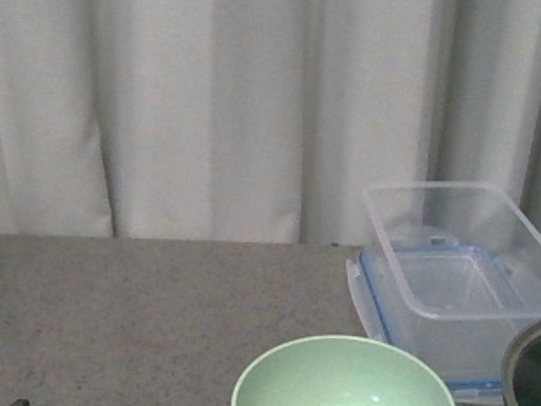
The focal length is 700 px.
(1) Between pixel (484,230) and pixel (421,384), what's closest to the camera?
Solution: pixel (421,384)
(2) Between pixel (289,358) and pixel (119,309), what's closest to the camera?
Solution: pixel (289,358)
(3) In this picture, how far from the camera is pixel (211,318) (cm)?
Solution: 58.8 cm
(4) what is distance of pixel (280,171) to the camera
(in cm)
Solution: 67.2 cm
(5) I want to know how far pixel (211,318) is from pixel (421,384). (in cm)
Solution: 21.3 cm
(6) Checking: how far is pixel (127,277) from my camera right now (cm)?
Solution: 65.0 cm
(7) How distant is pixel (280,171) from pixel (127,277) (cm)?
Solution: 17.8 cm
